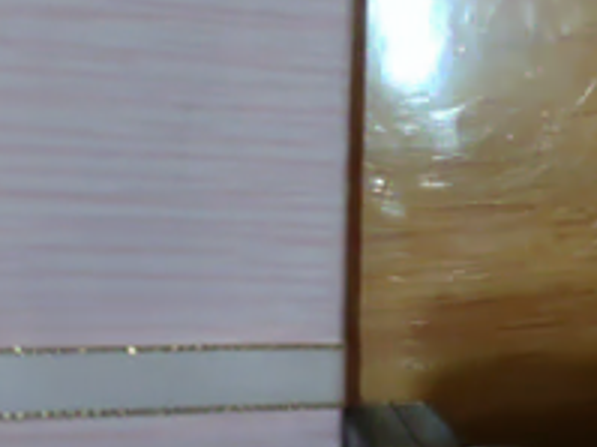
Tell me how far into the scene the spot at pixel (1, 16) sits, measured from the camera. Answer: 159 mm
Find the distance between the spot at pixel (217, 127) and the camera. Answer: 170 mm
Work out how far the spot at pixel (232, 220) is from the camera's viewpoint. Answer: 172 mm
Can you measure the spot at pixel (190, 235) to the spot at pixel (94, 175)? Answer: 15 mm
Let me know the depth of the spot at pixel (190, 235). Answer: 170 mm
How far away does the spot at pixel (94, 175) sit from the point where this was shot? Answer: 165 mm
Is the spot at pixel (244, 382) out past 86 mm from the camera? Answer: yes
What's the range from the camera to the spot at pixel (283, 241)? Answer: 175 mm
